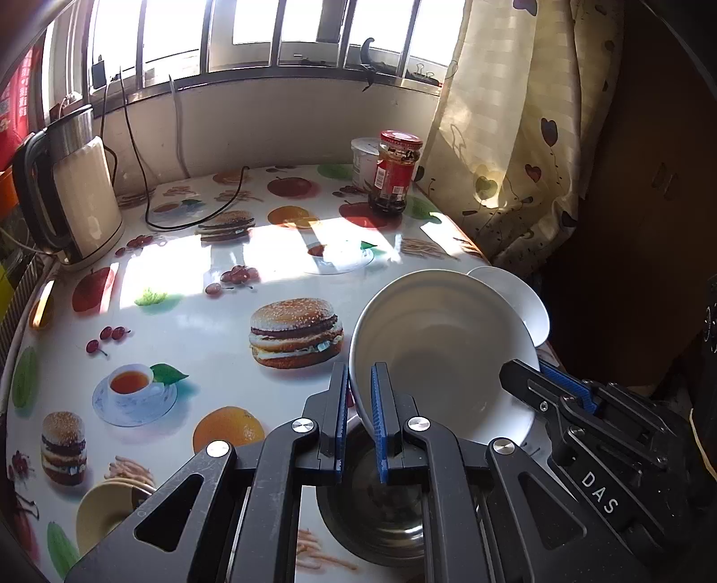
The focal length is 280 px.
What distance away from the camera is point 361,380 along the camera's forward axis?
0.126 metres

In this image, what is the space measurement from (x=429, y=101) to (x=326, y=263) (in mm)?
519

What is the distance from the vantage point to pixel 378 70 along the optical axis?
0.452 meters

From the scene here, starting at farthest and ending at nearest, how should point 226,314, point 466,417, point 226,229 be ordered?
point 226,229, point 226,314, point 466,417

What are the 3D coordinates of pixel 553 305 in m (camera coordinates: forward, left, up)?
(0.783, -0.685, -0.015)

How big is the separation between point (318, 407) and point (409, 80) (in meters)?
0.679

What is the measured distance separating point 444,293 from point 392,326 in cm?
3.8

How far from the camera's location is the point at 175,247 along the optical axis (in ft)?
1.059

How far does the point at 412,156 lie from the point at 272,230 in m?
0.234

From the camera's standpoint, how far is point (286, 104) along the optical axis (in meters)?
0.442

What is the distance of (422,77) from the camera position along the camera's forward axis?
19.30 inches

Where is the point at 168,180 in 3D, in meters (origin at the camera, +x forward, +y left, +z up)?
(0.453, 0.408, 0.261)

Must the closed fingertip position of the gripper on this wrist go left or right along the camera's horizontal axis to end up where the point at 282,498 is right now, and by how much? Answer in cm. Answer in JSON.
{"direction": "left", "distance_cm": 1.7}

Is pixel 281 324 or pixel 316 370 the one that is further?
pixel 281 324

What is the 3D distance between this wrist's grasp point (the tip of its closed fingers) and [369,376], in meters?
0.008

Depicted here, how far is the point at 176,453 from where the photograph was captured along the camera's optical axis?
16.9cm

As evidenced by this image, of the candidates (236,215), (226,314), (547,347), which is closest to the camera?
(226,314)

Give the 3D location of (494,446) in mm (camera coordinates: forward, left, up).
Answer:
(65, -40, -42)

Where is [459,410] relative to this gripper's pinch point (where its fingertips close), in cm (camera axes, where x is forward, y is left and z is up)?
(2.3, -6.4, -3.4)

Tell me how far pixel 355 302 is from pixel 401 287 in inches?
6.37

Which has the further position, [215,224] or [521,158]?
[521,158]

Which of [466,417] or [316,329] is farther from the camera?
[316,329]

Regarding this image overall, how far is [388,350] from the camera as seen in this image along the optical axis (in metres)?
0.154

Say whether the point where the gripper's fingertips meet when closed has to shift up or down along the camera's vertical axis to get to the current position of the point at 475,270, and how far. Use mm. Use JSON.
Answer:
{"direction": "up", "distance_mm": 68}

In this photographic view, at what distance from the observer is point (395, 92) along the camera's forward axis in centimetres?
48.7

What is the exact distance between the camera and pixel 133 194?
41.1 centimetres

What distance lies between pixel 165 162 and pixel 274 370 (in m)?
0.515
